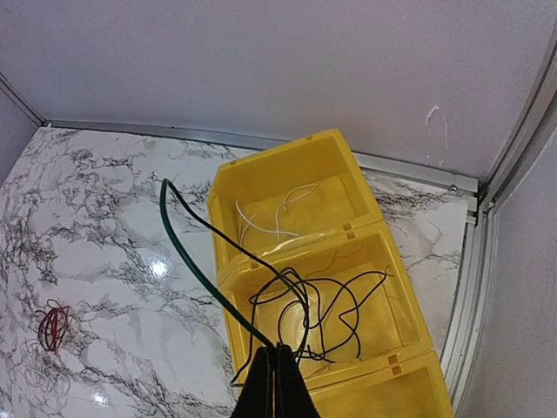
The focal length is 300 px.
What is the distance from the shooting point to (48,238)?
47.7 cm

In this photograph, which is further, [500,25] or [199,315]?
[199,315]

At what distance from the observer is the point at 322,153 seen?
33.3cm

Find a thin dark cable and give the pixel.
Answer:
(196, 259)

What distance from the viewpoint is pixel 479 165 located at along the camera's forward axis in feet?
1.050

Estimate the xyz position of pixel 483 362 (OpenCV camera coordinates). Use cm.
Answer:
(24.2, 17.8, 25.1)

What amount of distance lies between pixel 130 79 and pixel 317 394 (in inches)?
20.05

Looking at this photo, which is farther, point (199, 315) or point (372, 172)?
point (372, 172)

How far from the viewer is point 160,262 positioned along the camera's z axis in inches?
15.11

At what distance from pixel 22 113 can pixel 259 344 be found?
102.8 centimetres

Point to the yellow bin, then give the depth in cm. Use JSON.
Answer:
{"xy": [277, 151], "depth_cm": 32.2}

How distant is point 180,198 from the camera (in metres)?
0.409

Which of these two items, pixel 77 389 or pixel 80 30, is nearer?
pixel 77 389

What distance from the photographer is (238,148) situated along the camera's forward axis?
447mm

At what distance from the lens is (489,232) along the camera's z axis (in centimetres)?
32.5

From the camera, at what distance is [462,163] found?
333 mm

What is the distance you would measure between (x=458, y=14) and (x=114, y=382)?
55.0 centimetres

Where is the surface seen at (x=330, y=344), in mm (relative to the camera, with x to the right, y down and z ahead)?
(61, 141, 283)

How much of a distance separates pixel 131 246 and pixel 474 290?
474mm
